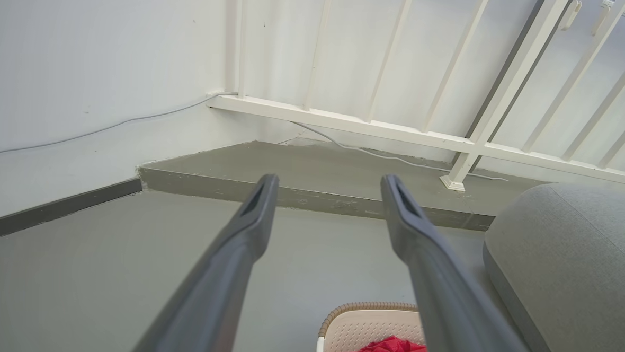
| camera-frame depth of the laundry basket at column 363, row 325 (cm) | 44.7 |
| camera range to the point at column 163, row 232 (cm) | 63.1 |
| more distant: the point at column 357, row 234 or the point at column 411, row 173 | point at column 411, row 173 |
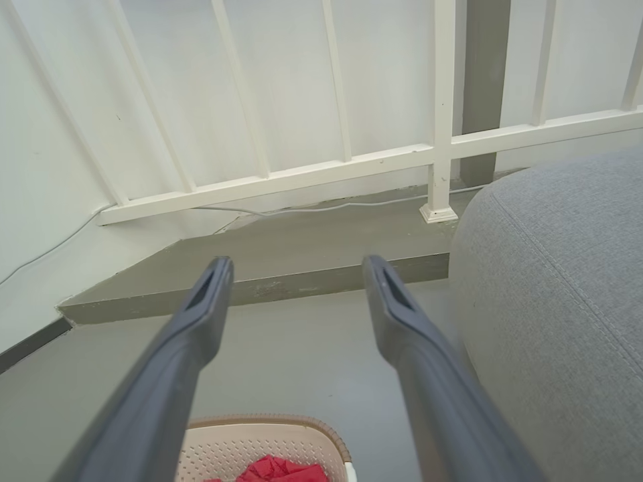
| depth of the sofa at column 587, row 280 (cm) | 27.7 |
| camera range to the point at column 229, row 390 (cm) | 59.7 |
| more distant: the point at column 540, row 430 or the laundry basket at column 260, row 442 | laundry basket at column 260, row 442 |
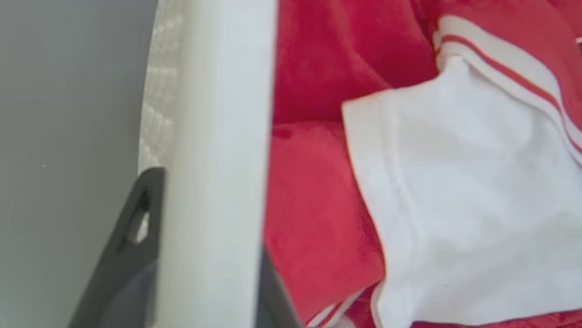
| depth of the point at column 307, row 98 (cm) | 15.7 |
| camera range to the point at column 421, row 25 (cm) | 16.7 |
